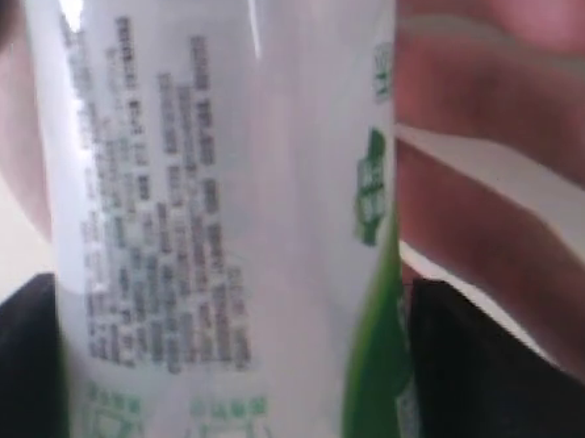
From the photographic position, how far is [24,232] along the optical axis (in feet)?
1.25

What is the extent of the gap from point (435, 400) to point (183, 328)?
0.04 metres

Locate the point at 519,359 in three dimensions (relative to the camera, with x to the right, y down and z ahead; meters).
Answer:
(0.028, 0.017, 0.087)

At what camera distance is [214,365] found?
0.259 feet

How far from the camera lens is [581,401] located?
7.9 cm

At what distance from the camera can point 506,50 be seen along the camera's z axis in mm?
163

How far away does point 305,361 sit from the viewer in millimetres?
81

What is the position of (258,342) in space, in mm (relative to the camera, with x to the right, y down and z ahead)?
(-4, 15, 79)

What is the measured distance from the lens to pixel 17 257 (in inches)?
15.93

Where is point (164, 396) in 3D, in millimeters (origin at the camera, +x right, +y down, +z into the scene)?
(-15, 21, 78)

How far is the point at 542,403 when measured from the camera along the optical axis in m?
0.08

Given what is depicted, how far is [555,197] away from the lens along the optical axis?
7.14 inches

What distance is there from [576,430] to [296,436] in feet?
0.10

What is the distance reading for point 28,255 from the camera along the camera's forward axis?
1.297 ft
